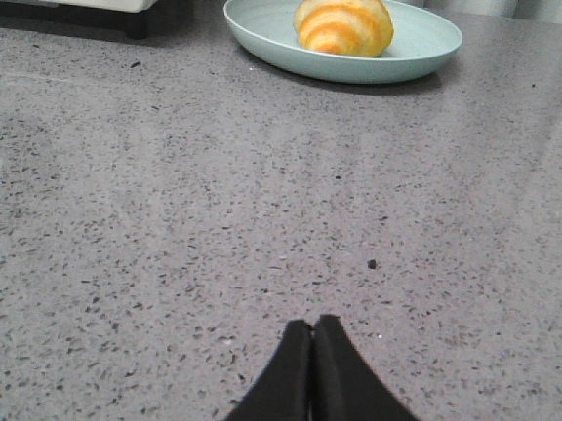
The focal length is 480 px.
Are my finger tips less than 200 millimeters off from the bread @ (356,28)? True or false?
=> false
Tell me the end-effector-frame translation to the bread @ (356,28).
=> 35 millimeters right, 82 millimeters up and 299 millimeters forward
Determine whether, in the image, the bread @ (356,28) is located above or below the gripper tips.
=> above
